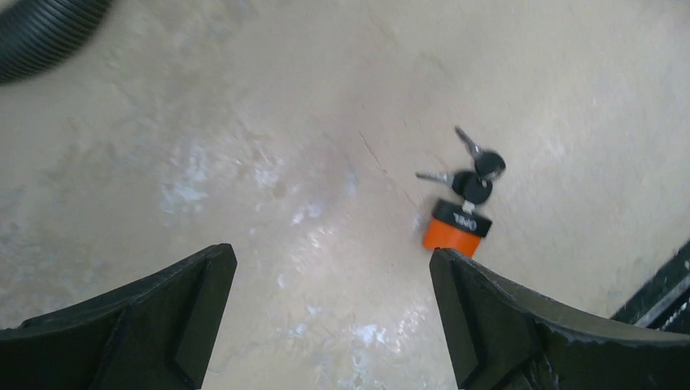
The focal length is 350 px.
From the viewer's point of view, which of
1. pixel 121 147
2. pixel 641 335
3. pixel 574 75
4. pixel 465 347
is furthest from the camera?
pixel 121 147

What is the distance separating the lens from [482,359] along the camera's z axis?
0.096 metres

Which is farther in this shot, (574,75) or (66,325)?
(574,75)

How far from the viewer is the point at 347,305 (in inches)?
12.44

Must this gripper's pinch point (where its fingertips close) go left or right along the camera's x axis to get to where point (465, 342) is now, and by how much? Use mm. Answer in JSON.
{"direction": "right", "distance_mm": 44}

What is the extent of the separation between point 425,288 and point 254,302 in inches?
6.15

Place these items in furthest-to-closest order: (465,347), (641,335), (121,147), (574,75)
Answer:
(121,147)
(574,75)
(465,347)
(641,335)

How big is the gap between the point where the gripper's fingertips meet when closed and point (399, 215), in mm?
165

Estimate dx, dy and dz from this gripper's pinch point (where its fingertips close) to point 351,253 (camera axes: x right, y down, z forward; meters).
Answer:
(0.009, 0.026, 0.163)

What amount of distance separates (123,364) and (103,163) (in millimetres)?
304

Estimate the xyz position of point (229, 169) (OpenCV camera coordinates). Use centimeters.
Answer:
(-10.6, -2.4, 31.0)

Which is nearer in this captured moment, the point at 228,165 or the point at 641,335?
the point at 641,335

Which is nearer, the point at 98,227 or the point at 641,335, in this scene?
the point at 641,335

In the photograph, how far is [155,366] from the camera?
8.9 centimetres

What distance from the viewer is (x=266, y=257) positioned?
12.45 inches

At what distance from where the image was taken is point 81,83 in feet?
1.019

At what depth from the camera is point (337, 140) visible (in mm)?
302

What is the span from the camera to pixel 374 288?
313 mm

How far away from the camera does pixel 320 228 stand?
311 mm

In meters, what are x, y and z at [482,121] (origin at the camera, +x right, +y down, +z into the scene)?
(0.112, -0.063, 0.294)

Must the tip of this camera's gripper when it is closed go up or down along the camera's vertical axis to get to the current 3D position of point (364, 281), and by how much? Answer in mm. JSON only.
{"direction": "down", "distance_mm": 51}

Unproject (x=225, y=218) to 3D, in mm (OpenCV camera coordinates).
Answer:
(-111, 20, 315)

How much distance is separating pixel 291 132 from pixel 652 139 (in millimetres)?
302

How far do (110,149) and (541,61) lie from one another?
0.383m

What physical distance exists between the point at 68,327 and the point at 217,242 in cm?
26.3

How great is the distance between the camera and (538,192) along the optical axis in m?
0.297
